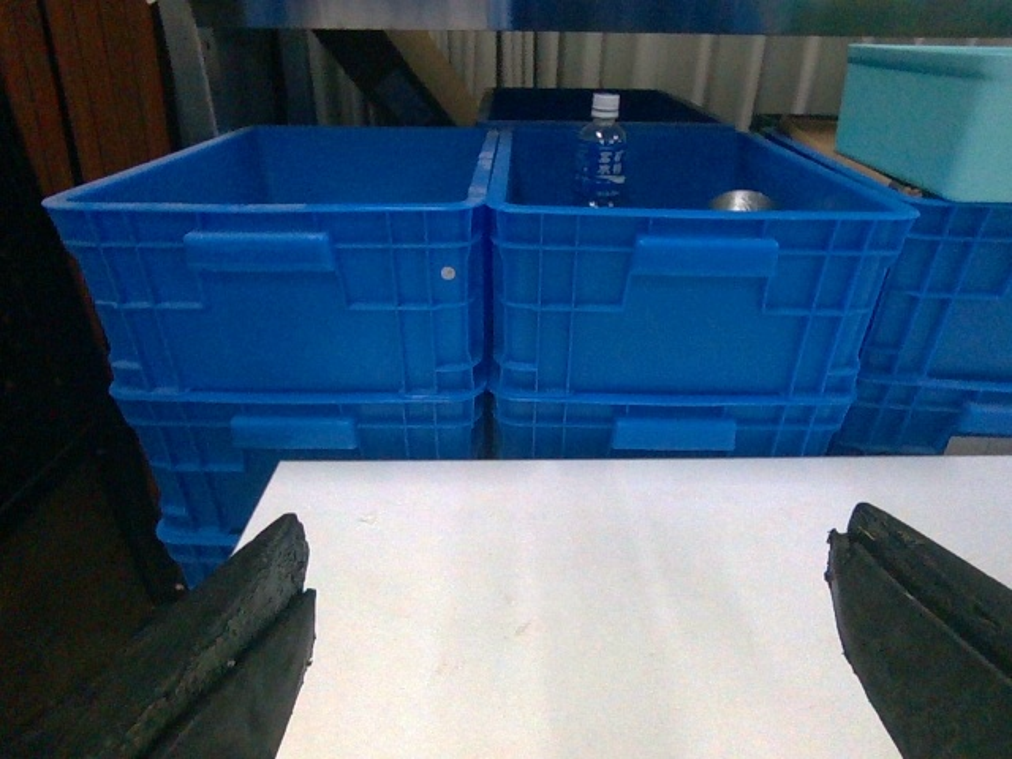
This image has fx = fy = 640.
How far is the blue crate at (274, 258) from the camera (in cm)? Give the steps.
Actual span ≈ 30.3 cm
Endpoints: (76, 258), (484, 260)
Span in pixels = sqrt((484 - 76)^2 + (260 - 258)^2) = 408 px
Distance = focal length * actual span / span in pixels = 640 * 30.3 / 408 = 47.5 cm
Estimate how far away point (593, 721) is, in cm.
34.0
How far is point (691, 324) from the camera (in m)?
0.500
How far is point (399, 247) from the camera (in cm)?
45.5
